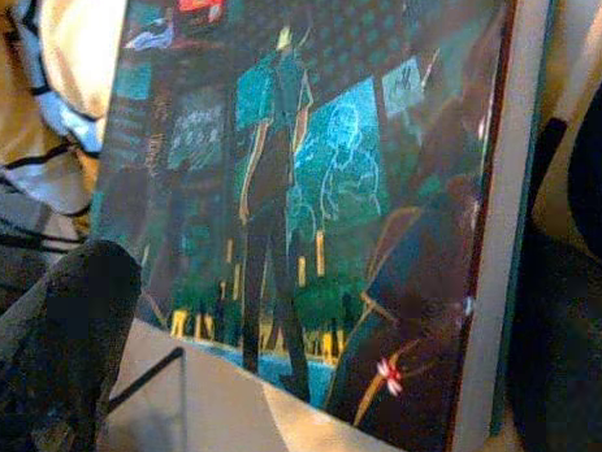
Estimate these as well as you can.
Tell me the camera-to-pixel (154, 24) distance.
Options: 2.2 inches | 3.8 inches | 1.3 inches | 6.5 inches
6.5 inches
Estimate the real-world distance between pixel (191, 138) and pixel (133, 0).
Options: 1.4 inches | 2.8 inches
2.8 inches
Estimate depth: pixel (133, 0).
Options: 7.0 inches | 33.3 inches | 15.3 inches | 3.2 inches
7.0 inches
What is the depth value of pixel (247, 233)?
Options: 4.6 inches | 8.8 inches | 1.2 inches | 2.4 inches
4.6 inches
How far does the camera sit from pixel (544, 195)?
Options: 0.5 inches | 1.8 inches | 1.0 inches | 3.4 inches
3.4 inches
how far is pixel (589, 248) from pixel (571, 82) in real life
1.0 inches
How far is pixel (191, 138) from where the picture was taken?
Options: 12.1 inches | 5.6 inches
5.6 inches
